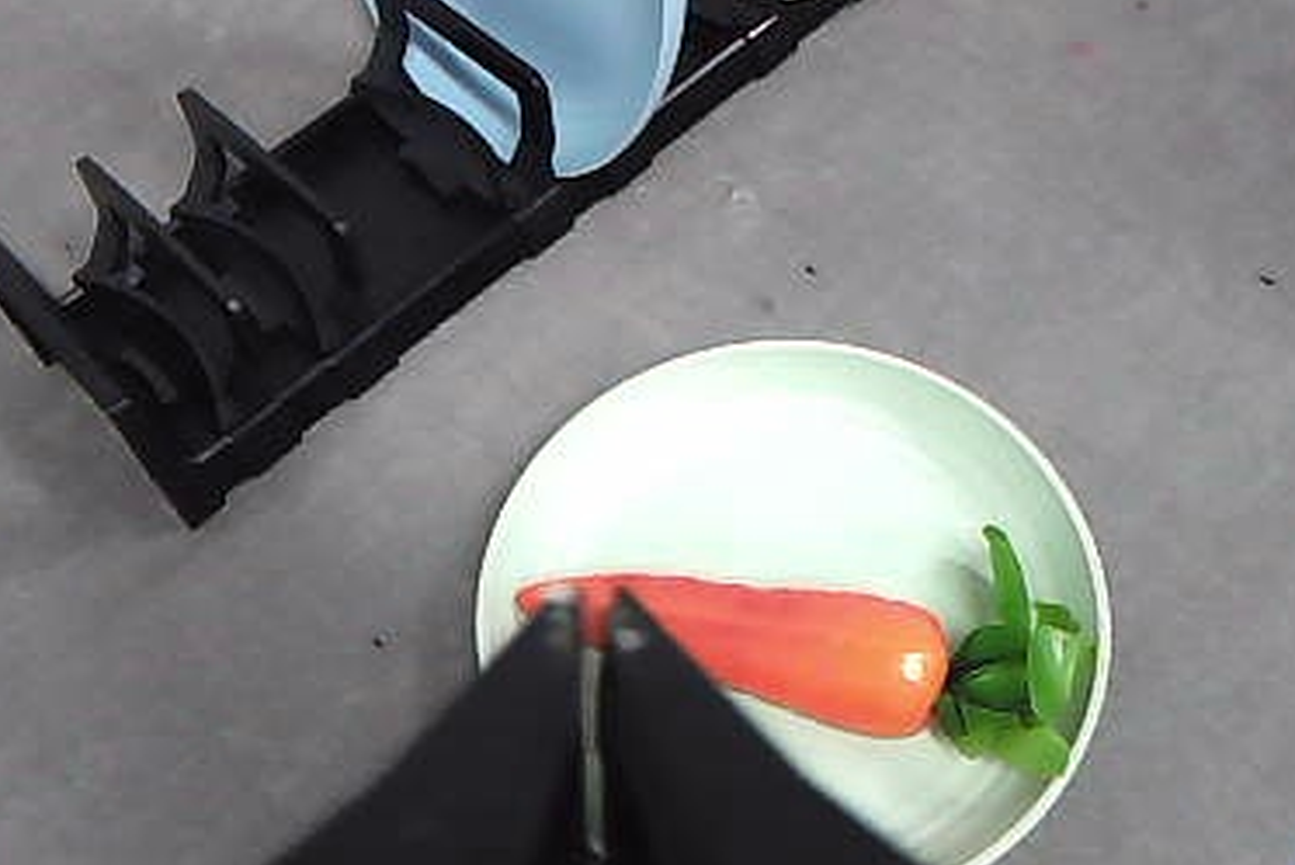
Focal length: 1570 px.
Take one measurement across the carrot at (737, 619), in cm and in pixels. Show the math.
True span ≈ 11.9 cm
Edges: (598, 574), (941, 687)
Span in pixels = √((941 − 598)² + (687 − 574)²) = 361 px
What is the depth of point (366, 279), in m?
0.613
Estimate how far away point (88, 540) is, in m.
0.581
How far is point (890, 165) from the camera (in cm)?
64.0
